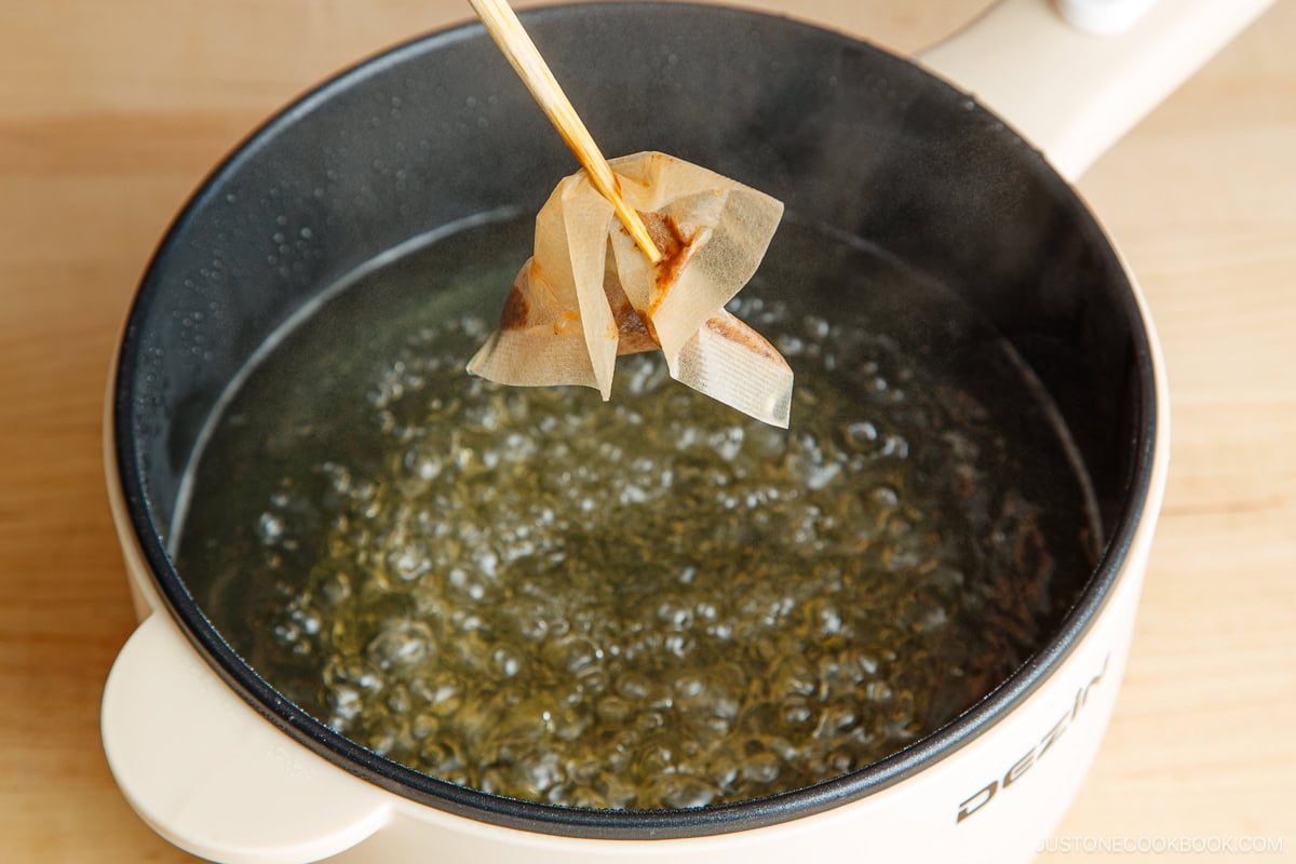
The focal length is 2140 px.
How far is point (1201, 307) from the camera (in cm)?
56.1
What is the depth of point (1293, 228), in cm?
57.4
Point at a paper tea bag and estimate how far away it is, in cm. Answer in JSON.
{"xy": [639, 293], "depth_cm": 40.3}
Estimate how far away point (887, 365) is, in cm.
52.8
